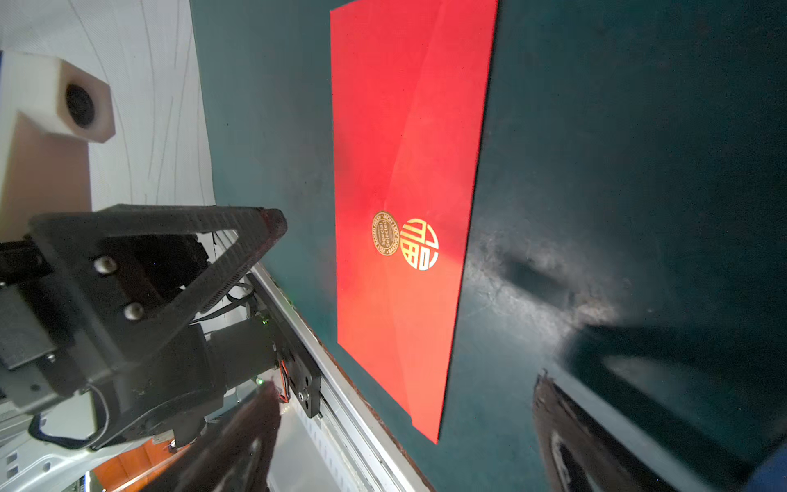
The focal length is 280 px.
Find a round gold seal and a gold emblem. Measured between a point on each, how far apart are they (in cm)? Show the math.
Round gold seal: pixel (383, 224), depth ≈ 16.3 cm
Gold emblem: pixel (419, 250), depth ≈ 14.6 cm
Offset across the image ≈ 2.4 cm
Depth offset = 16.3 − 14.6 = 1.7 cm
Total distance = √(offset across the image² + depth offset²) = √(2.4² + 1.7²) = 2.9 cm
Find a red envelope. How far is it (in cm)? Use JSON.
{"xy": [411, 50], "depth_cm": 12.7}
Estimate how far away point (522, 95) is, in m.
0.097
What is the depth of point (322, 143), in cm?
19.5
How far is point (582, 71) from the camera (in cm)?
8.4
